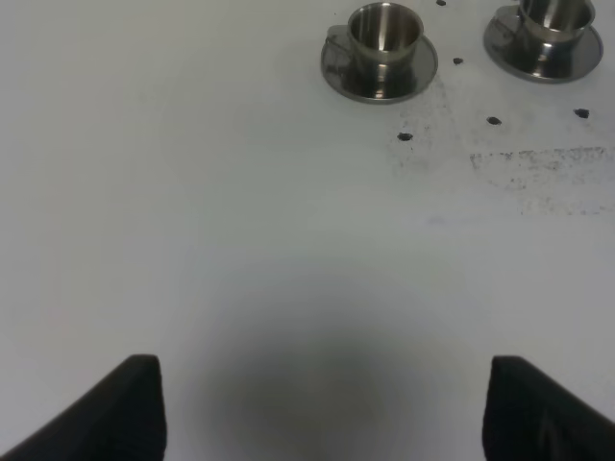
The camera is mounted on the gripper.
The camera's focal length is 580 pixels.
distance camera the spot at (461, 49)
47.7 centimetres.
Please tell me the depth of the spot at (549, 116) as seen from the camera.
43.9 centimetres.
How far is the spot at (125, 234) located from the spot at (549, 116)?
31.7 centimetres.
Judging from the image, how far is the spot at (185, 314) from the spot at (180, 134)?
14.5 centimetres.
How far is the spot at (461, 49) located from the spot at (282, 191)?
20.0 centimetres.
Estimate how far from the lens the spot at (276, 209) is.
39.7 centimetres.
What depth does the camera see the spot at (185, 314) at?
35.7 centimetres.
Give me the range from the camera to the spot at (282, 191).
40.5 centimetres.
